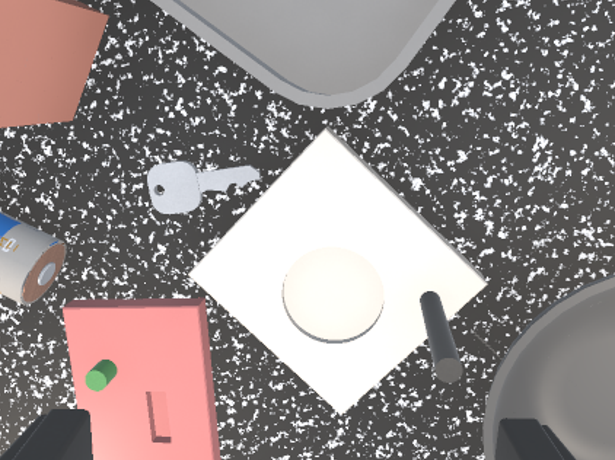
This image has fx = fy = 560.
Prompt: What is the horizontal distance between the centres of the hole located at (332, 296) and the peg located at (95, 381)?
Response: 9.3 cm

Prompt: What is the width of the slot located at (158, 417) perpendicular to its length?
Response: 0.8 cm

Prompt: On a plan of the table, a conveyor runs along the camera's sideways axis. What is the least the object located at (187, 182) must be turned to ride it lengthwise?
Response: 9°

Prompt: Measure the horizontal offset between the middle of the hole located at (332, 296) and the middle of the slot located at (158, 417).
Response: 8.6 cm

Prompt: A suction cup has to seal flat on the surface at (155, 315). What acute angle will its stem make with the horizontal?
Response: 88°

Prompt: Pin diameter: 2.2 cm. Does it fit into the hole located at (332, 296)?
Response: yes

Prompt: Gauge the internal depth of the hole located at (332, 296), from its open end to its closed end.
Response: 0.3 cm

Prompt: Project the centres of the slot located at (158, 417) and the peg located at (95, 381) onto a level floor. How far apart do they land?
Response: 2.7 cm

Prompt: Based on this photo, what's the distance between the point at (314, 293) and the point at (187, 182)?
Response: 6.0 cm

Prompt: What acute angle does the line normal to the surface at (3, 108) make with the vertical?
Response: 90°

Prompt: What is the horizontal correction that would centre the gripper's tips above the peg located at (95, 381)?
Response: 9.6 cm

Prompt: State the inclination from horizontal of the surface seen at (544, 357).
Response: 28°

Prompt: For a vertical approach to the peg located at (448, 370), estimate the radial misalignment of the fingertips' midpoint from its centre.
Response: 3.4 cm

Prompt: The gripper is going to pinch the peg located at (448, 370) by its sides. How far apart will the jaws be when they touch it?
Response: 0.7 cm

